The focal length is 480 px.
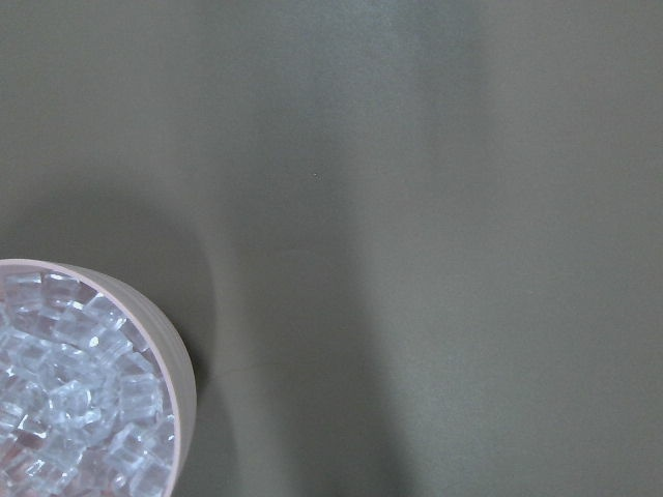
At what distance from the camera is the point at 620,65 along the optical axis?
321 mm

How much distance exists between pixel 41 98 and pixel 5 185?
0.254 ft

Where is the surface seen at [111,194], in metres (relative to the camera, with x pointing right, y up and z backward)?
(-0.174, 0.042, -0.377)

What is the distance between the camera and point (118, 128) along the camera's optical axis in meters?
0.373

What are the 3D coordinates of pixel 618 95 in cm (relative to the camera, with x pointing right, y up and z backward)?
(19.3, 10.2, -32.3)

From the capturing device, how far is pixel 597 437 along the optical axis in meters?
0.340

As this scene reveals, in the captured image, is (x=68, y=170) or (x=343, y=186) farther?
(x=68, y=170)

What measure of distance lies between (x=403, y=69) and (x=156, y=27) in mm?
189

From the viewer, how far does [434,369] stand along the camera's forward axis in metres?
0.352

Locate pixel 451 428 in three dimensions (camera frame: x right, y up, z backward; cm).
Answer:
(8.7, -13.4, -35.4)

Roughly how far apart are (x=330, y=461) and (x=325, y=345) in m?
0.091

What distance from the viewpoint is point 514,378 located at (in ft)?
1.131

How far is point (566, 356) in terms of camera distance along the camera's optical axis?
1.112 feet

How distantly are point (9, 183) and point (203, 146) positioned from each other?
168 millimetres

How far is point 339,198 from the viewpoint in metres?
0.353

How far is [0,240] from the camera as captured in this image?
393 mm

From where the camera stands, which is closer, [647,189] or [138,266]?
[647,189]

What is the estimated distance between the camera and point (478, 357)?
34.7 cm

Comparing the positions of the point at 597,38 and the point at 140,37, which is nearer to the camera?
the point at 597,38

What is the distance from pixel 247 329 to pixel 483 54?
26.4 cm

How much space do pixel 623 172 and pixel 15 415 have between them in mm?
456
